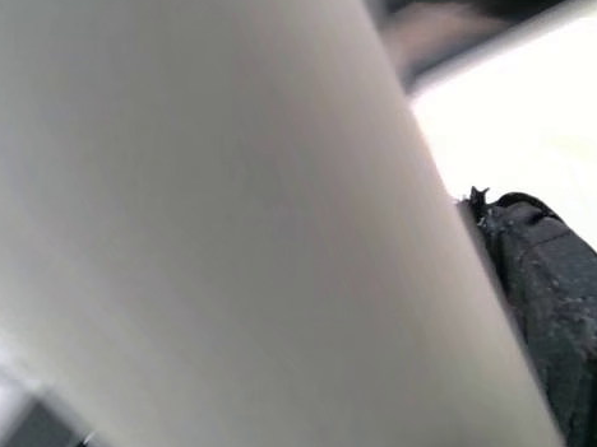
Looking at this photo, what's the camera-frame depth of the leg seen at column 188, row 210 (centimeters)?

It's roughly 5cm from the lens.

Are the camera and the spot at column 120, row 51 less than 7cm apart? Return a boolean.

True

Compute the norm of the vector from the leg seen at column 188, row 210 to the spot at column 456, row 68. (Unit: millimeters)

~467mm

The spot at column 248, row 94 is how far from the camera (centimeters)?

I'd say 5cm.

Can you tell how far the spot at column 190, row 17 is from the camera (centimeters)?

4cm from the camera.

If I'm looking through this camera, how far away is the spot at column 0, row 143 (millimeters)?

It's 47mm away.

